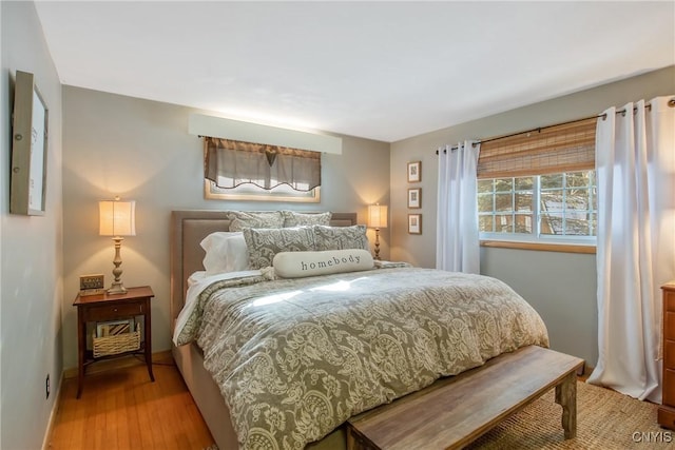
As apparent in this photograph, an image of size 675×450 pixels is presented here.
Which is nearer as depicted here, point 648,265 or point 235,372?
point 235,372

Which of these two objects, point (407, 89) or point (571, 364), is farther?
point (407, 89)

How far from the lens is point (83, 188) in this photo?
2.59 m

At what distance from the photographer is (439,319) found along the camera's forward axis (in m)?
1.69

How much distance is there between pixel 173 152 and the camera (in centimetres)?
295

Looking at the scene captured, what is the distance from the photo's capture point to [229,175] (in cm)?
320

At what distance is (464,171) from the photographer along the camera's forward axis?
339 cm

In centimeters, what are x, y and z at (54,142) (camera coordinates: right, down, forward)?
(-185, -54, 214)

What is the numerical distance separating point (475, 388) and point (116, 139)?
3.10 m

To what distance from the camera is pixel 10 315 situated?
3.87 feet

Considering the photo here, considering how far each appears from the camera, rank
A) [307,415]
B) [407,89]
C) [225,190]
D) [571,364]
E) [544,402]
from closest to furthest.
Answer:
[307,415] → [571,364] → [544,402] → [407,89] → [225,190]

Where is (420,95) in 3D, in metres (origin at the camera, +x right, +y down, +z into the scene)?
(0.70, -1.09, 2.76)

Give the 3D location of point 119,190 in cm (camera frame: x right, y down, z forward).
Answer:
(-180, -29, 272)

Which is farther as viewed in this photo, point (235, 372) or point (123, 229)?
point (123, 229)

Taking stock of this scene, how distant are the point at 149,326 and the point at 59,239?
2.90ft

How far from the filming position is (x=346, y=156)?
4016 mm

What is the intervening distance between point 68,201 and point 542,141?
3.94m

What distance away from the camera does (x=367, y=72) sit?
2.32 metres

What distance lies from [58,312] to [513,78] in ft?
12.2

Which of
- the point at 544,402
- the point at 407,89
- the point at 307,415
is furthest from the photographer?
the point at 407,89

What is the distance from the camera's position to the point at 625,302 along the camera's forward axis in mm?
2352

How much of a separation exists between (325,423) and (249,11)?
74.8 inches

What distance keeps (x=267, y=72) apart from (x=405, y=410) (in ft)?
7.30
